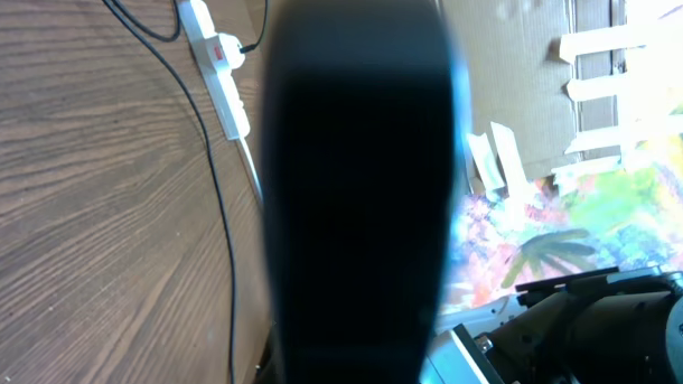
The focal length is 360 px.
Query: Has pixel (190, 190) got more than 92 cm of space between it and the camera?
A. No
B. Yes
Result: A
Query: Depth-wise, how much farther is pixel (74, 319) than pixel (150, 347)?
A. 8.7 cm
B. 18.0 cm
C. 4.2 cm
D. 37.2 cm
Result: B
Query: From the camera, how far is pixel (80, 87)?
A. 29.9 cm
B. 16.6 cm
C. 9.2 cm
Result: A
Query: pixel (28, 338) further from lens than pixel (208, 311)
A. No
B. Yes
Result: A
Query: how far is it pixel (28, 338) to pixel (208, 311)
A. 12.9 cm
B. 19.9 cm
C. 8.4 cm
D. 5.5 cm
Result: B
